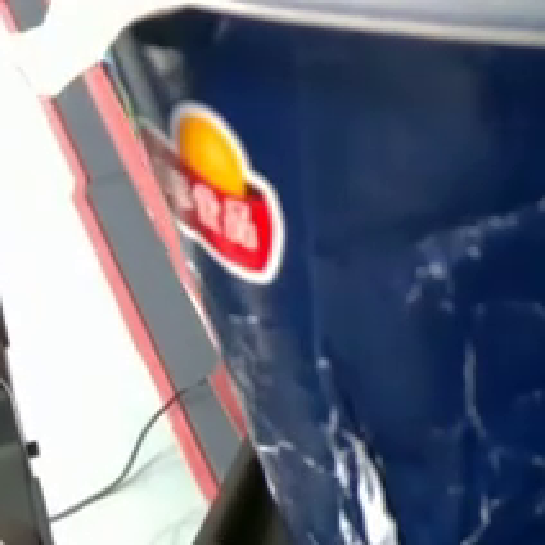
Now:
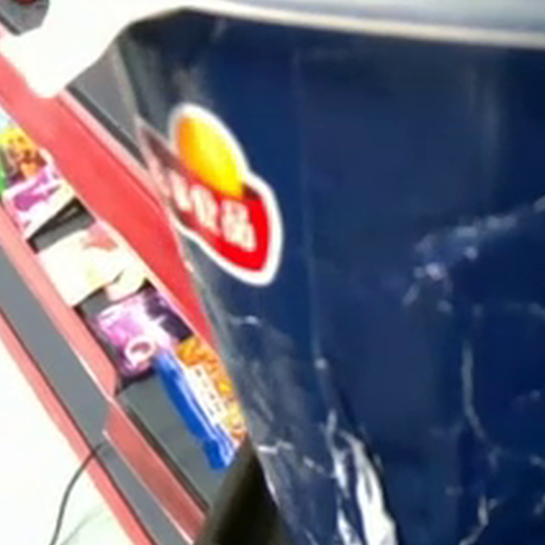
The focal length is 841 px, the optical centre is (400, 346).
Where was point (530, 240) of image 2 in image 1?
on the gripper
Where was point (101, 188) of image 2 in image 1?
hidden
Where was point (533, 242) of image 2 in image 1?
on the gripper
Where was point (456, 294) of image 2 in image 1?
on the gripper
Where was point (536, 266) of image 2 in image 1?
on the gripper
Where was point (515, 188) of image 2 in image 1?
on the gripper
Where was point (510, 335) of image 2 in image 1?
on the gripper
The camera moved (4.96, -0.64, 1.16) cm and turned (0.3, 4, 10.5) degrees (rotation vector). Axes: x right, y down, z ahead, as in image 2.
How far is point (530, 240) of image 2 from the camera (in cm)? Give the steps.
Same point in image 1: it moves with the camera, so can't triangulate
Depth by eye ≈ 4.5 cm
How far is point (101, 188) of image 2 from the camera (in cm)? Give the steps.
Same point in image 1: hidden, so can't triangulate
Depth by eye ≈ 43.2 cm
